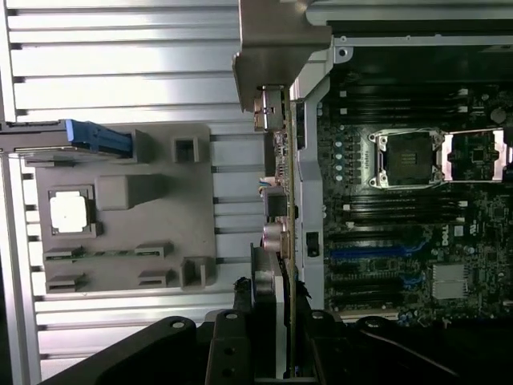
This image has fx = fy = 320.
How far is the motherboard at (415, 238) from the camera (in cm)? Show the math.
True size ≈ 30.5 cm
Edge pixels: (415, 85), (415, 324)
Size in pixels = 324 − 85 = 239 px
Depth = focal length × true size / size in pixels = 320 × 30.5 / 239 = 40.8 cm
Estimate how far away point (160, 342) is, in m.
0.09
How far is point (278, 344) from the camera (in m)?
0.11
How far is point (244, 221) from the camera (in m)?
0.41
